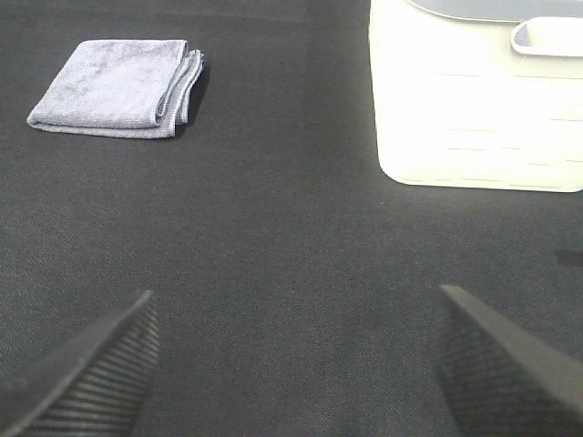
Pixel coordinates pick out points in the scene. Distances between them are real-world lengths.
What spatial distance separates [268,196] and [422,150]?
155 millimetres

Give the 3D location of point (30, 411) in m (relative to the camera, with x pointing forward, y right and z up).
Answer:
(0.066, -0.038, -0.030)

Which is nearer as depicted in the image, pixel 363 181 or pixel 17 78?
pixel 363 181

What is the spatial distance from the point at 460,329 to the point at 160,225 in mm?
375

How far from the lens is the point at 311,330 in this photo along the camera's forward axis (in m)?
0.370

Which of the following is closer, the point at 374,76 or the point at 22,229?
the point at 22,229

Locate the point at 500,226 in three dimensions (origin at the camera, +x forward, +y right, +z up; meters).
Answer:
(0.431, 0.196, -0.022)

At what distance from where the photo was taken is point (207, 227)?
0.438 metres

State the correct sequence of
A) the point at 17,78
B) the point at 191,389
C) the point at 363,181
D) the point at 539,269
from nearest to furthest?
the point at 191,389
the point at 539,269
the point at 363,181
the point at 17,78

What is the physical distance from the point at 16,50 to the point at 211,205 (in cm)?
40.0

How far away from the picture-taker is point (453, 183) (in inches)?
17.78

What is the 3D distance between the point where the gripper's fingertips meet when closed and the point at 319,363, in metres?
0.251

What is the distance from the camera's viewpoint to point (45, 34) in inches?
25.70

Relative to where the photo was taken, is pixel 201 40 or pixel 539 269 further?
pixel 201 40

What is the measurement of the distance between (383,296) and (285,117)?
0.250m

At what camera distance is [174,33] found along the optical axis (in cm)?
65.4

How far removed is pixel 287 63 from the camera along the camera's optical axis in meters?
0.608

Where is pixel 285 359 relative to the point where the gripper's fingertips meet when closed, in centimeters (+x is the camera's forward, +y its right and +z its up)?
(23.5, -0.5, -9.0)

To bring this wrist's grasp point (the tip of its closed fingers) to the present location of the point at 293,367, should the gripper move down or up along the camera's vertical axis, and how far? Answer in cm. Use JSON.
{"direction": "down", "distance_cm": 9.5}

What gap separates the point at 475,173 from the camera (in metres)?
0.432

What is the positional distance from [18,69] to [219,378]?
0.499 meters

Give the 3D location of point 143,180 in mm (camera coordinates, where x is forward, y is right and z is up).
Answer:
(477, -155, 23)

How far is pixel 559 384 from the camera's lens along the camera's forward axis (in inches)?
2.89

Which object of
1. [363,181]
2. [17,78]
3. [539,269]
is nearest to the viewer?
[539,269]

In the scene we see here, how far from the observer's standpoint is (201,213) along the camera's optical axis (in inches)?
17.67

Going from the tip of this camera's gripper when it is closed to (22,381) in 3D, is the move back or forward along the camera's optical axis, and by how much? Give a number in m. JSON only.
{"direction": "back", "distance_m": 0.044}

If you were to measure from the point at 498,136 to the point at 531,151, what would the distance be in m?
0.037
